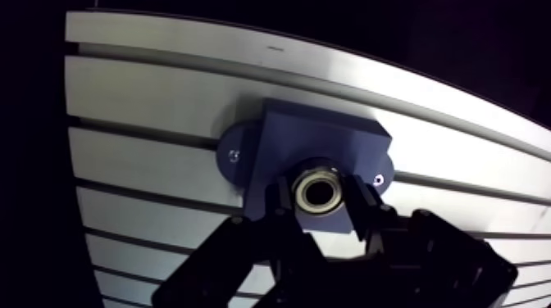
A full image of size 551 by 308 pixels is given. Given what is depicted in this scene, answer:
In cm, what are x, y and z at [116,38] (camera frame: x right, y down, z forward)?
(-8.6, -7.0, 16.0)

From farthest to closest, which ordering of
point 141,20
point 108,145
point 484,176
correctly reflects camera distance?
point 484,176
point 108,145
point 141,20

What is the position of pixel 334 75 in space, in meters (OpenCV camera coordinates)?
(0.042, -0.048, 0.178)

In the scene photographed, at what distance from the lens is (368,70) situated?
6.93 inches

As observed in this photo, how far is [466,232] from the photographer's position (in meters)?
0.25

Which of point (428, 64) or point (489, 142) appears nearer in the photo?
point (428, 64)

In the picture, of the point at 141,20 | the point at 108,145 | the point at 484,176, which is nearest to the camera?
the point at 141,20

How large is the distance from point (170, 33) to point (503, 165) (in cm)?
27.7

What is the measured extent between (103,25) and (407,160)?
0.715ft

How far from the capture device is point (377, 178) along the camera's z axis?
20.6 centimetres

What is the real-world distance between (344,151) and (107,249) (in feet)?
0.70

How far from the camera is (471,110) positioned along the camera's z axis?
18.9 centimetres

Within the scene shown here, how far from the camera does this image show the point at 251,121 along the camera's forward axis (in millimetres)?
186

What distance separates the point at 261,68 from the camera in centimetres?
18.1

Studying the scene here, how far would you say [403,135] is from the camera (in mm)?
199

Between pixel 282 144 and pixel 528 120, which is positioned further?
pixel 528 120

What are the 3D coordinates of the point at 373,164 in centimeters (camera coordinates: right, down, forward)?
(6.5, 0.4, 17.9)

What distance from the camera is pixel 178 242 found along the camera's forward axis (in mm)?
238

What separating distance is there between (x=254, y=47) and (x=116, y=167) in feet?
0.41

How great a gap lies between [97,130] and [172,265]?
132mm

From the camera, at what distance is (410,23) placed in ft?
0.54

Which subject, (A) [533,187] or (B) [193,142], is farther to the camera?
(A) [533,187]
